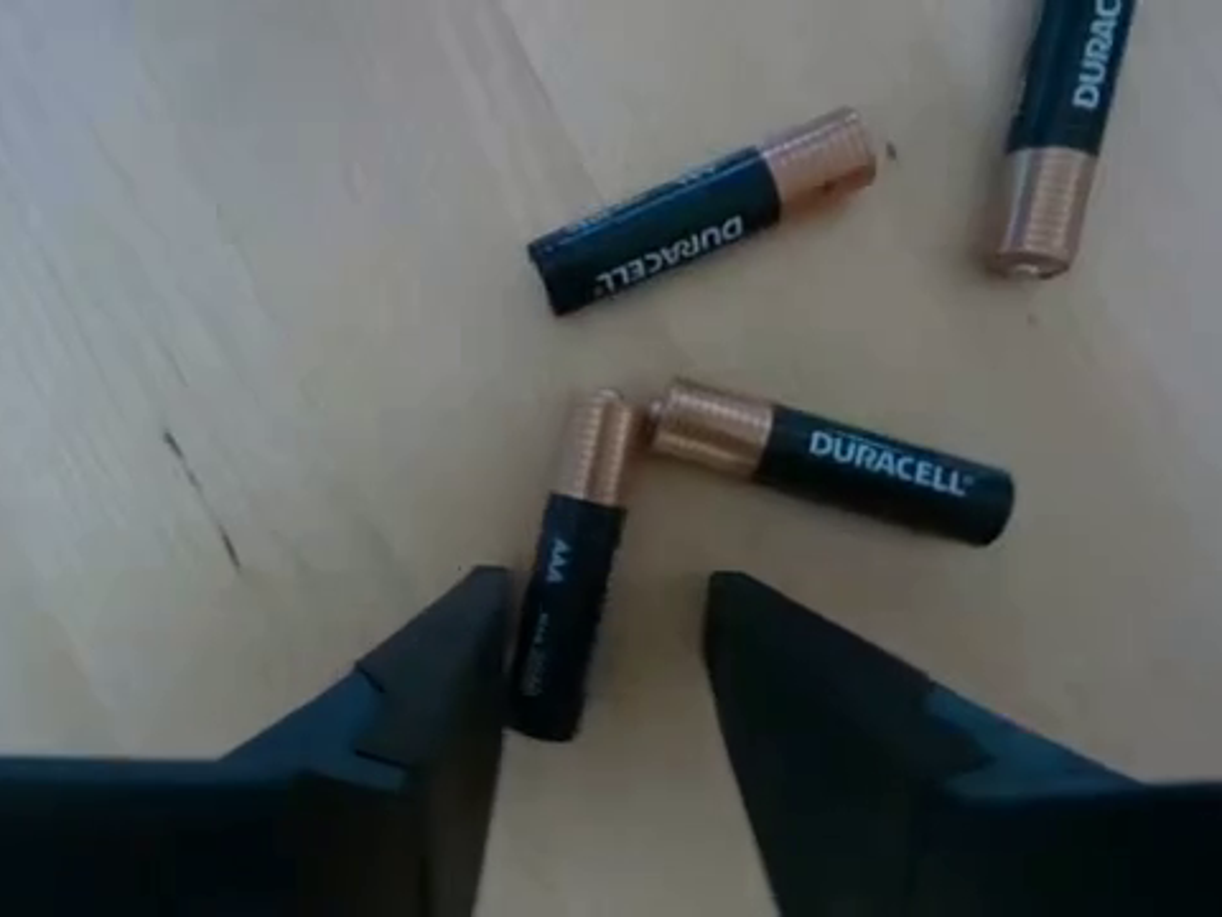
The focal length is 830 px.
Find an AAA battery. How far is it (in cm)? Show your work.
Location: (553, 599)
Edges: (535, 738), (612, 389)
Apparent size = sqrt((612 - 535)^2 + (738 - 389)^2) = 357 px
True size ≈ 4.3 cm
Depth = focal length * true size / apparent size = 830 * 4.3 / 357 = 10.0 cm
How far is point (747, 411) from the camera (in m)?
0.096
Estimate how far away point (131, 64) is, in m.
0.106
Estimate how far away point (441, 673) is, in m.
0.076
